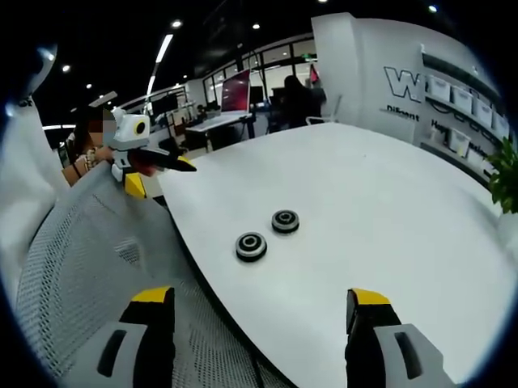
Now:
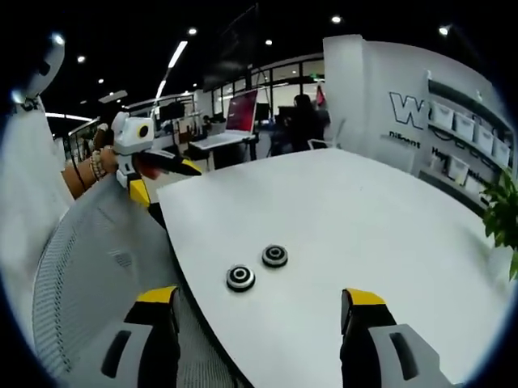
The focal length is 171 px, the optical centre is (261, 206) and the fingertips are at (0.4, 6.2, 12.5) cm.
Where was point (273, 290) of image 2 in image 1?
[286, 258]
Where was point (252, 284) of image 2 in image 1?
[264, 251]
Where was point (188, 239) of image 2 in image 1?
[192, 217]
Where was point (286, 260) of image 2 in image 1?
[298, 225]
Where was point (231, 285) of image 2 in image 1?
[241, 255]
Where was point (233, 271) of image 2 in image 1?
[242, 239]
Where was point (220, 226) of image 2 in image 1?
[224, 200]
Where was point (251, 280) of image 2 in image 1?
[262, 247]
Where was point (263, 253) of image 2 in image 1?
[273, 219]
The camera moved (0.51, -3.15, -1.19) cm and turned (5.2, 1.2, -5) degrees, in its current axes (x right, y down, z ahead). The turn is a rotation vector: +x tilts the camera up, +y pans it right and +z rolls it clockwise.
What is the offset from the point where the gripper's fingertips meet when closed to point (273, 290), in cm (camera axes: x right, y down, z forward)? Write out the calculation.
Same point in image 1: (286, 258)
Lens distortion: too large to triangulate
Depth by eye ≈ 23.1 cm
Right of the camera ≈ 1.9 cm
Down from the camera ≈ 12.5 cm
Offset = (right, down, depth) - fingertips = (1.9, 12.5, 23.1) - (0.4, 6.2, 12.5) = (1.5, 6.3, 10.6) cm
Between the fingers? no
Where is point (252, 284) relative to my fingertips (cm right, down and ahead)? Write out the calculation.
Same point in image 1: (264, 251)
Lens distortion: too large to triangulate
Depth by eye ≈ 23.1 cm
Right of the camera ≈ -1.2 cm
Down from the camera ≈ 11.4 cm
Offset = (right, down, depth) - fingertips = (-1.2, 11.4, 23.1) - (0.4, 6.2, 12.5) = (-1.6, 5.2, 10.6) cm
Between the fingers? no
